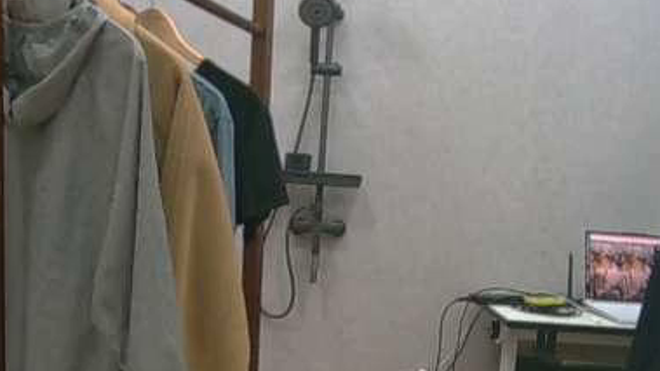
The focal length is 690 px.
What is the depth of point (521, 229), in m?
2.437
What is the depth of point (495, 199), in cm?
242.2
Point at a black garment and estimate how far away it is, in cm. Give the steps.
Pixel: (260, 187)
Edges: (229, 73), (265, 218)
Span in the image = sqrt((265 - 229)**2 + (218 - 73)**2) = 149 px
Physical span ~ 24.0 cm
Distance = focal length * physical span / span in the image = 690 * 24.0 / 149 = 111.1 cm
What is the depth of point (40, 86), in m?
0.829
